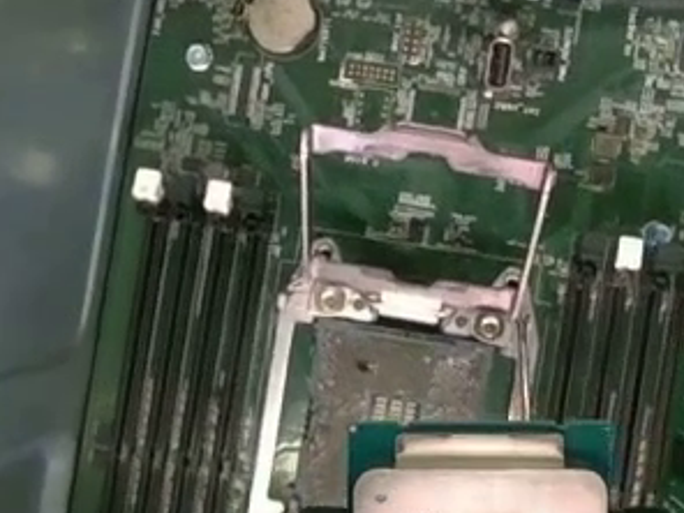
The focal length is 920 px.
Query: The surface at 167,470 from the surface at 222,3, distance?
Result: 13.9 centimeters
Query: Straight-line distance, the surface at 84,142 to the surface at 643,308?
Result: 16.2 centimeters
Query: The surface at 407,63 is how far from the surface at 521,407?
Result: 10.5 centimeters
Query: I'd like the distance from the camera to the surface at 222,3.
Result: 27.3 centimeters
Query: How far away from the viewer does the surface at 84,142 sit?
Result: 25.4 centimeters
